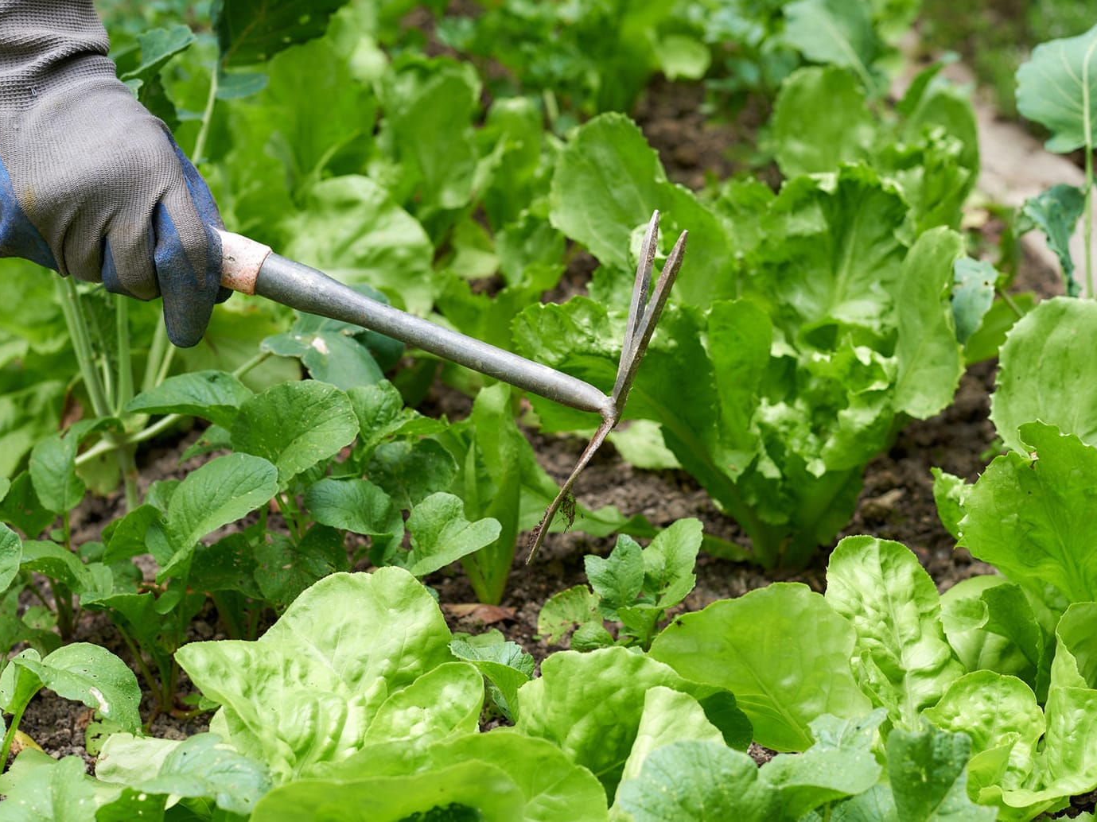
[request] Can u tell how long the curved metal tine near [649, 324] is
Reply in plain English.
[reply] It's 9.6 centimetres long.
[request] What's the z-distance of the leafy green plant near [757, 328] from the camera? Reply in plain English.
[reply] The depth is 106.2 centimetres.
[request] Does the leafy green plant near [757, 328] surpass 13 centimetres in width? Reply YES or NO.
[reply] YES
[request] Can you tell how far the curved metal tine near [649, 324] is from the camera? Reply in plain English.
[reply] Close to 89.2 centimetres.
